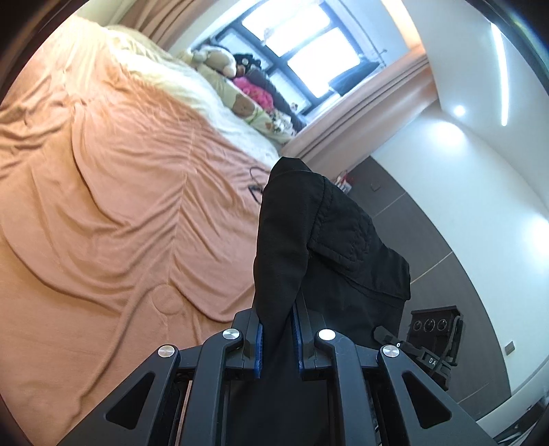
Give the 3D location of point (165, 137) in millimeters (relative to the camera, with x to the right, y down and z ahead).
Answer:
(-327, -297, 517)

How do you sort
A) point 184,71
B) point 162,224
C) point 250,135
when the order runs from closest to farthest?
point 162,224 < point 184,71 < point 250,135

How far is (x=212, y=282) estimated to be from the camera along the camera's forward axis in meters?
0.369

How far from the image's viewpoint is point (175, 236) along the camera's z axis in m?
0.374

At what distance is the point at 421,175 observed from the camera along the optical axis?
1521mm

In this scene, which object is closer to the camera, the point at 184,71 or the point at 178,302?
the point at 178,302

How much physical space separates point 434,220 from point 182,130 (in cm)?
178.4

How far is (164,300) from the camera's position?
0.917 feet

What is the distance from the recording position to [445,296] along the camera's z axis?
111.9cm

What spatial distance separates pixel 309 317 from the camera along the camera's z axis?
0.297 feet

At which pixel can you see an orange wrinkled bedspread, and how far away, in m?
(120, 206), 0.302 m

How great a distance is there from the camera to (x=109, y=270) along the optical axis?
0.222 m

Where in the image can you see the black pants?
(319, 240)

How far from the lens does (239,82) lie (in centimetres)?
127.0

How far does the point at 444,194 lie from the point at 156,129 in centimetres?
196.8

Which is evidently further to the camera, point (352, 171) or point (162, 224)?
point (352, 171)

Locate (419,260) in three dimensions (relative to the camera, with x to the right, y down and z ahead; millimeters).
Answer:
(1118, 180, 1355)

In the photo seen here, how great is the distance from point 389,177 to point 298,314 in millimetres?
2049

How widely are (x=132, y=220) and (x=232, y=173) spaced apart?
44.7 centimetres
